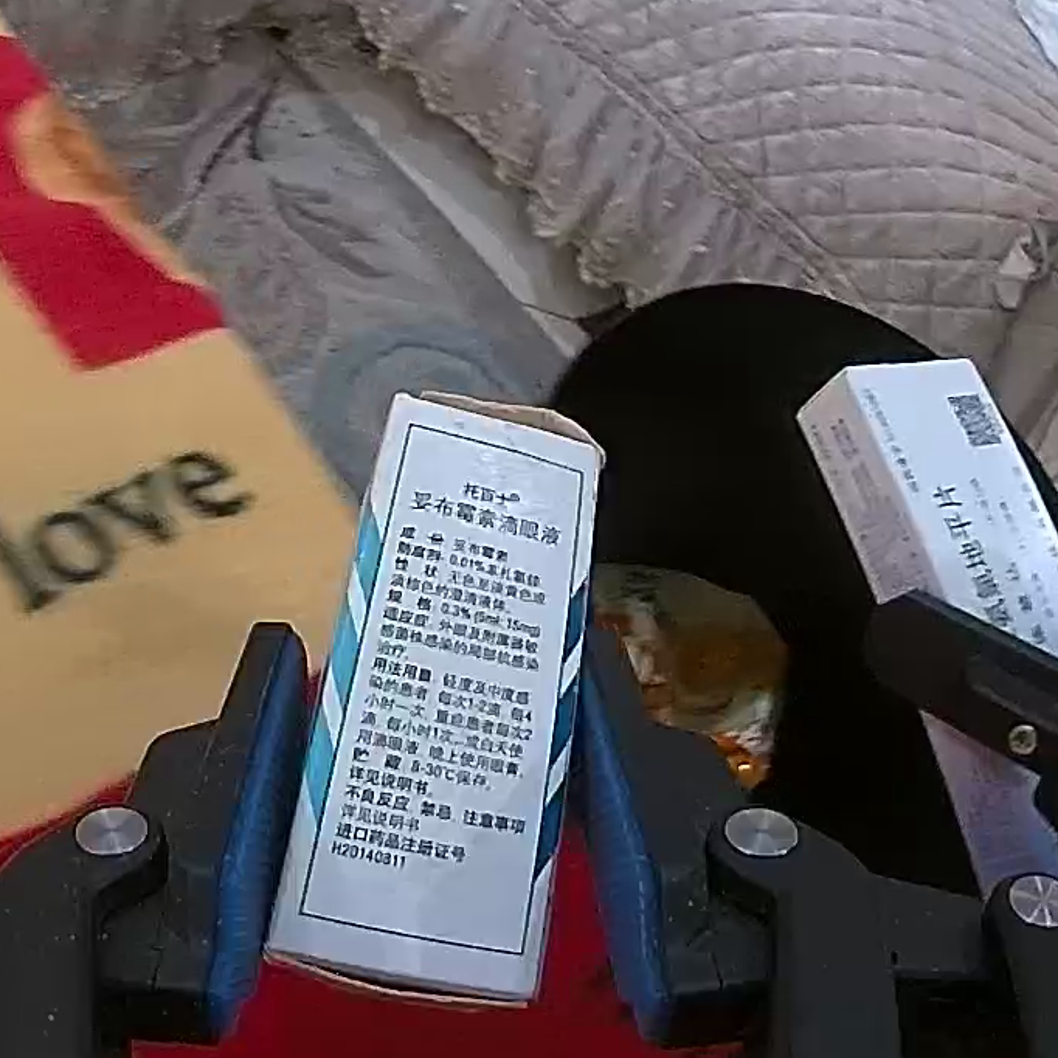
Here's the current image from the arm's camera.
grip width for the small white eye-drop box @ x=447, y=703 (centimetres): 3
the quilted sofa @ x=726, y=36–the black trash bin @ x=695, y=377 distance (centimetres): 50
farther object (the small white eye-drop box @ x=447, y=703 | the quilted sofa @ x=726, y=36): quilted sofa
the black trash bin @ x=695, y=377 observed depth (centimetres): 32
